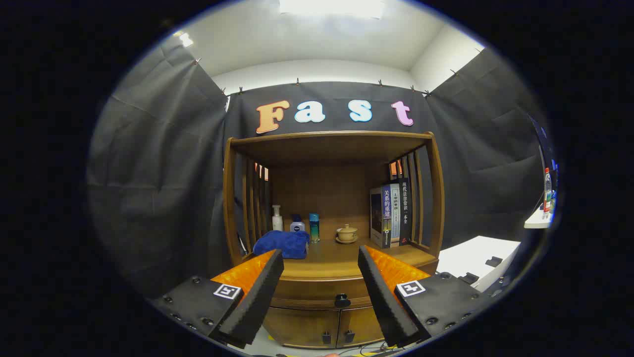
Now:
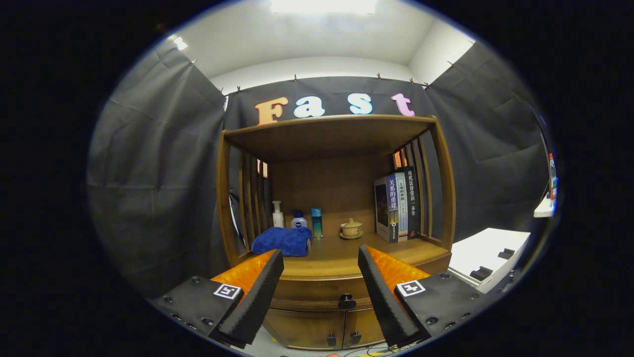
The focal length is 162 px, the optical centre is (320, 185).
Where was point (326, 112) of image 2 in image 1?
[326, 118]
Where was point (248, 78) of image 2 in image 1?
[251, 78]
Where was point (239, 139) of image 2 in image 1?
[244, 146]
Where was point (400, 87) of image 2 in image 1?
[401, 94]
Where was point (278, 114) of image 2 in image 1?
[279, 117]
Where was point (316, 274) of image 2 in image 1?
[314, 276]
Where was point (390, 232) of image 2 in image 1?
[382, 238]
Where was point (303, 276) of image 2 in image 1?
[301, 277]
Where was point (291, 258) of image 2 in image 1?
[290, 260]
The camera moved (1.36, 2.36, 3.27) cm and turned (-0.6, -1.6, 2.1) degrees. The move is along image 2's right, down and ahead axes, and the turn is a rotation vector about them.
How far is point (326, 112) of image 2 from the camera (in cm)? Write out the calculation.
In image 1: (326, 118)
Lens distortion: too large to triangulate
Estimated depth: about 114.4 cm
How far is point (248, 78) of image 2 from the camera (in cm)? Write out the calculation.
In image 1: (251, 78)
Lens distortion: too large to triangulate
Estimated depth: about 127.3 cm
